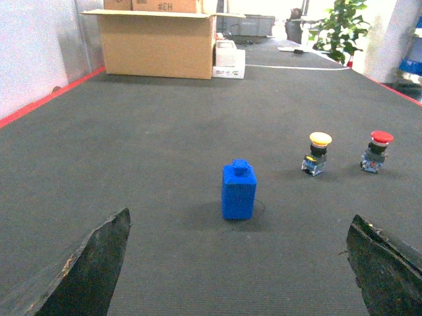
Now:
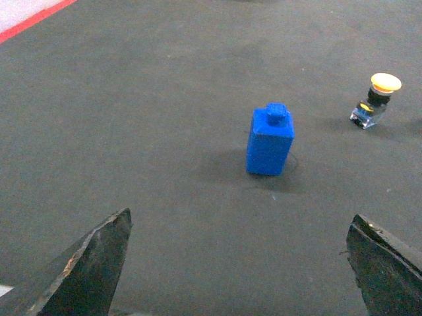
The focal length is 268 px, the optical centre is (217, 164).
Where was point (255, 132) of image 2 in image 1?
[226, 183]
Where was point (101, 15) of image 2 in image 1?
[84, 104]
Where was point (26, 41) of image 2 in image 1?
[17, 129]
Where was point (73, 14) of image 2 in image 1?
[59, 105]
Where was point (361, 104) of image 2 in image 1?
[307, 156]
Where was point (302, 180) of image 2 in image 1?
[269, 220]
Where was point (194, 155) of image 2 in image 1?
[177, 210]
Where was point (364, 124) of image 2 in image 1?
[313, 172]
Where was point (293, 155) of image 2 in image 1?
[259, 201]
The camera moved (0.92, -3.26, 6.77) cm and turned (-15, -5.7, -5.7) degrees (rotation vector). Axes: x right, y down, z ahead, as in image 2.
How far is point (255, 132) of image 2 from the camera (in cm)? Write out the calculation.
Same point in image 1: (226, 183)
Lens distortion: small
Corrected for the turn = (226, 183) rotated by (15, 5.7, 5.7) degrees = (255, 114)
Disparity in y = 114 − 132 = -18 px
Pixels from centre = 114 − 164 = -50 px
Depth = (focal length × move down − pixels from centre × move ahead) ÷ disparity = (268 × (-3.26) − (-50) × 6.77) ÷ (-18) = (-873.68 − (-338.5)) ÷ (-18) = -535.18 ÷ (-18) = 29.7 cm
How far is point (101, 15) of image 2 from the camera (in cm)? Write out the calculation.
Same point in image 1: (84, 104)
Lens distortion: small
Corrected for the turn = (84, 104) rotated by (15, 5.7, 5.7) degrees = (114, 16)
Disparity in x = 114 − 101 = 13 px
Pixels from centre = 114 − 217 = -103 px
Depth = (focal length × move right − pixels from centre × move ahead) ÷ disparity = (268 × 0.92 − (-103) × 6.77) ÷ 13 = (246.56 − (-697.31)) ÷ 13 = 943.87 ÷ 13 = 72.6 cm
